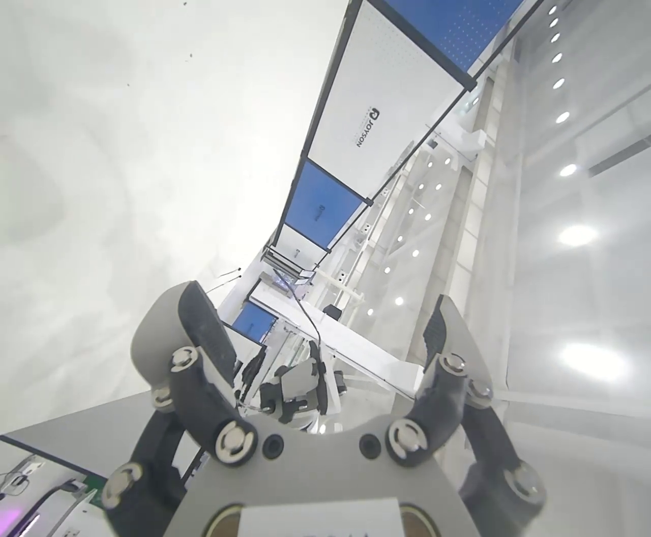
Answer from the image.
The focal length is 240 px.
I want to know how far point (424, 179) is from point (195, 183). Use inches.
~357.1 inches.
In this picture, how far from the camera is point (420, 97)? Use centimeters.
~174.1 centimeters.
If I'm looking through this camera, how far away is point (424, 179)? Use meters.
~7.784 meters.
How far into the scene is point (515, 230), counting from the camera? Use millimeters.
~5587 millimeters.
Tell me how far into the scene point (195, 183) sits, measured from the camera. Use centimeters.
~23.7 centimeters.
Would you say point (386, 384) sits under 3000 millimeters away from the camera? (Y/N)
N.
